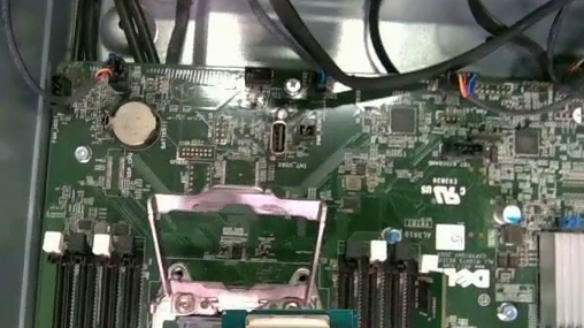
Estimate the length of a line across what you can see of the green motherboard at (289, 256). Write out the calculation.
Actual size: about 21.9 cm
Opposite edges: (44, 256), (540, 256)
Size in the image = 540 - 44 = 496 px
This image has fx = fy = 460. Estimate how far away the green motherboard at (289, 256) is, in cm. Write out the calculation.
Depth = focal length * actual size / size in the image = 460 * 21.9 / 496 = 20.3 cm
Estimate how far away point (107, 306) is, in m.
0.199
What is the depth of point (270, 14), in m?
0.228
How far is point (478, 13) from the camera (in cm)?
20.3
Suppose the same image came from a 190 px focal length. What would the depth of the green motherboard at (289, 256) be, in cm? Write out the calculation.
Depth = focal length * actual size / size in the image = 190 * 21.9 / 496 = 8.4 cm
